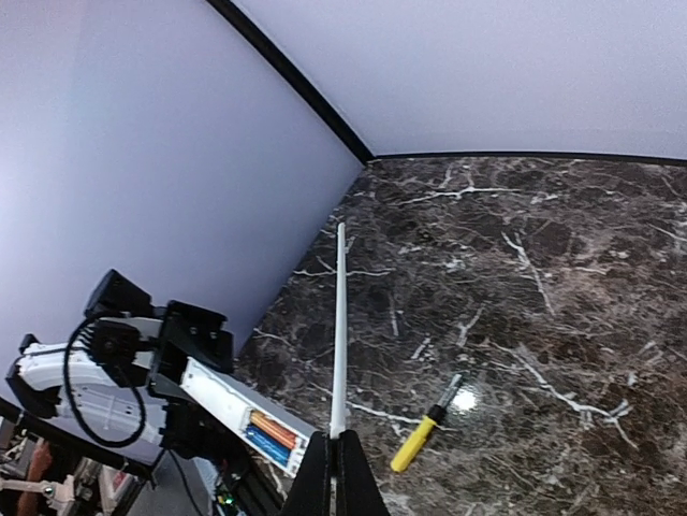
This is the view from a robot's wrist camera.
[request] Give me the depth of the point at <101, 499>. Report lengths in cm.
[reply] 89.3
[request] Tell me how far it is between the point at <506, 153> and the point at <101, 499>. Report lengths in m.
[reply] 1.539
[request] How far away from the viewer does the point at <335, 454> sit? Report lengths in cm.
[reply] 8.5
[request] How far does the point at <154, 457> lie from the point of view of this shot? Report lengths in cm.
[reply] 76.3
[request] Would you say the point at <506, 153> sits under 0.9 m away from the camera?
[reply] yes
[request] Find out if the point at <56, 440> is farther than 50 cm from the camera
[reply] yes
